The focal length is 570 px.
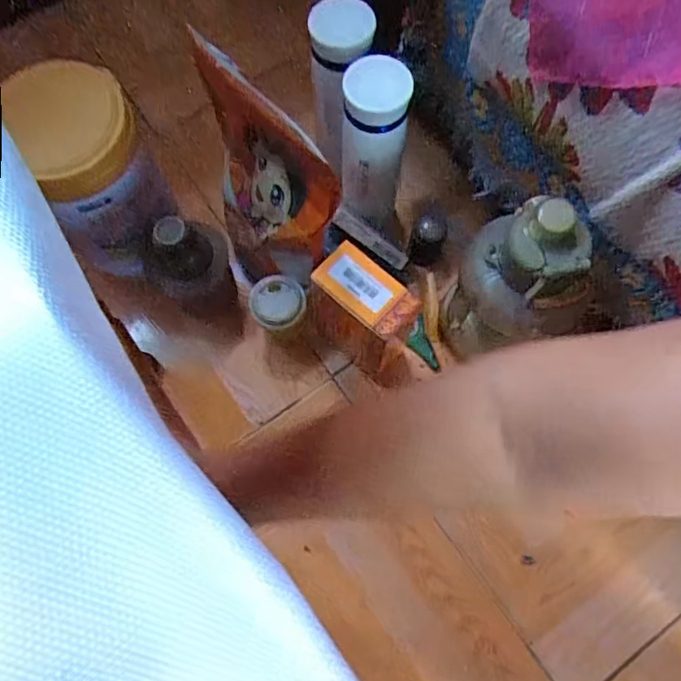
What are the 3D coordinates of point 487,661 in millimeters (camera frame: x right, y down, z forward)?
(144, 312, 556)

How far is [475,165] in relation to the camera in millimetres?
586

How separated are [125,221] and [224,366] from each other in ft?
0.606

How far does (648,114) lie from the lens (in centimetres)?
38.6

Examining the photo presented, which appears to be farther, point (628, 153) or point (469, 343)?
point (469, 343)

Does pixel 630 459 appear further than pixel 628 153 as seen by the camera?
No

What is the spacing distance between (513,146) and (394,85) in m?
0.123

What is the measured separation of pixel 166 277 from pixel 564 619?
0.537 m

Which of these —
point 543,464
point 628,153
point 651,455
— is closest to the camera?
point 651,455

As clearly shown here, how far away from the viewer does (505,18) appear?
17.15 inches

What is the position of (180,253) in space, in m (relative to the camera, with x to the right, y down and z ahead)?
(-0.173, -0.094, 0.615)

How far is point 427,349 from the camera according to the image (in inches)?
25.10

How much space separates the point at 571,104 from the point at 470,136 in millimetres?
153

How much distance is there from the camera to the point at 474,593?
22.50 inches

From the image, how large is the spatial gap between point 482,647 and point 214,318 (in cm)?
43.7

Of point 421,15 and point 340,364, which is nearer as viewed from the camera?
point 421,15

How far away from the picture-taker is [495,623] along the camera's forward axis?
565mm

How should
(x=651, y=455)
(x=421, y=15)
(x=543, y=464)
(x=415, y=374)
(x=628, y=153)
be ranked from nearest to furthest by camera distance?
(x=651, y=455) → (x=543, y=464) → (x=628, y=153) → (x=421, y=15) → (x=415, y=374)

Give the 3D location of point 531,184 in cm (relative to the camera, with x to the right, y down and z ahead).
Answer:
(17.9, -14.7, 53.5)

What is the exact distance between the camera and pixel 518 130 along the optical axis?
50.8 cm

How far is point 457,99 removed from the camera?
0.576 metres

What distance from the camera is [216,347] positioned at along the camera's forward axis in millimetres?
642

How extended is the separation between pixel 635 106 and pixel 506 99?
0.127m
